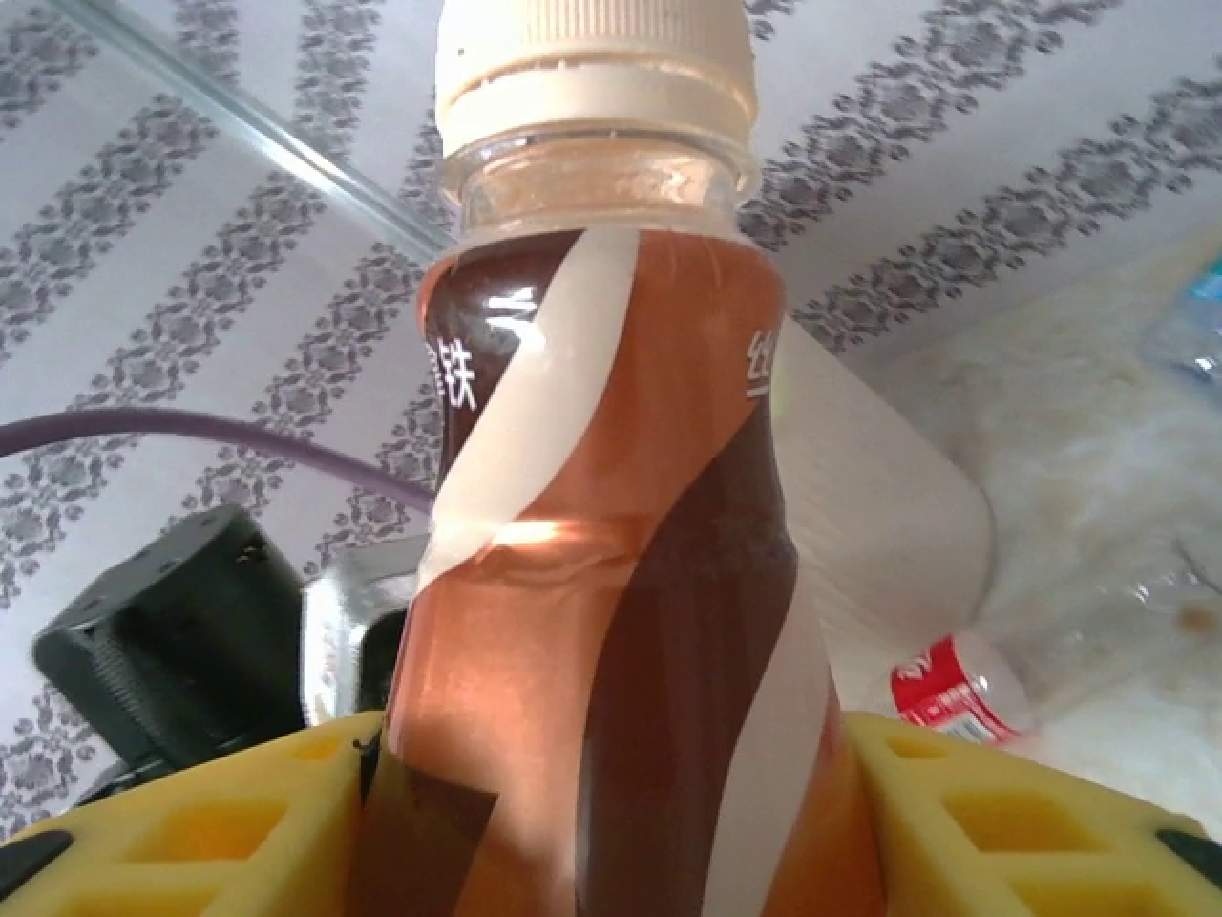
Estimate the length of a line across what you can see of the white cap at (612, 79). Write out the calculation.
Actual span ≈ 3.4 cm
Edge pixels: (438, 79), (753, 79)
Apparent span = 753 - 438 = 315 px
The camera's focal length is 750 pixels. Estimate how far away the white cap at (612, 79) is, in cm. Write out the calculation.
Distance = focal length · actual span / apparent span = 750 · 3.4 / 315 = 8.1 cm
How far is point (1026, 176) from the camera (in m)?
0.528
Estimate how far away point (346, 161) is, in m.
0.857
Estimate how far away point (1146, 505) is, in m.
0.425
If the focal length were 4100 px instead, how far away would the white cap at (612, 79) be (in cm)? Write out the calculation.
Distance = focal length · actual span / apparent span = 4100 · 3.4 / 315 = 44.3 cm
